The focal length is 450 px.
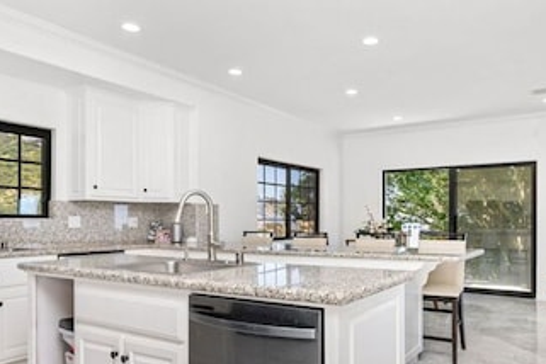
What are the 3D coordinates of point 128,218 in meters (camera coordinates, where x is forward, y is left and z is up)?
(4.83, 1.48, -0.41)

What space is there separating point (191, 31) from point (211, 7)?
0.46 meters

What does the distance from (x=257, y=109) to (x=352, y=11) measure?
272 cm

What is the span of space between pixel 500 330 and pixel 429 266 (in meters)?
1.88

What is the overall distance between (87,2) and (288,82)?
2181 millimetres

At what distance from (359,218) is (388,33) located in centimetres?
416

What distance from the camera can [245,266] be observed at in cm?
211

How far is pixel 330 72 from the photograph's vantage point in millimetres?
4568

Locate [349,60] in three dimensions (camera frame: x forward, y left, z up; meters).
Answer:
(4.22, -0.73, 1.10)

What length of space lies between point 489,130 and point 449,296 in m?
3.81

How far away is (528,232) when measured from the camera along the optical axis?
5.92 meters

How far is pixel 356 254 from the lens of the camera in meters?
3.39

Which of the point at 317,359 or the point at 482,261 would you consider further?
the point at 482,261

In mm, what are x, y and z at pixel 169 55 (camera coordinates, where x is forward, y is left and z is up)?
(4217, 893, 1096)

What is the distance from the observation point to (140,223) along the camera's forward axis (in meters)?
4.93

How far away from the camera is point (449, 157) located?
658cm

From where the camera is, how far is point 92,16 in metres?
3.49

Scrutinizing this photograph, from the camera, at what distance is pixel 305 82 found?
4919 millimetres

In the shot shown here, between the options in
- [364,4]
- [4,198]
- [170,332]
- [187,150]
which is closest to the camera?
[170,332]

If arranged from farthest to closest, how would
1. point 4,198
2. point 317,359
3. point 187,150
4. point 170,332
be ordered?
point 187,150
point 4,198
point 170,332
point 317,359

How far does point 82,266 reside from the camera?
7.27 ft

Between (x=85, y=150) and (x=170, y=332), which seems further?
(x=85, y=150)
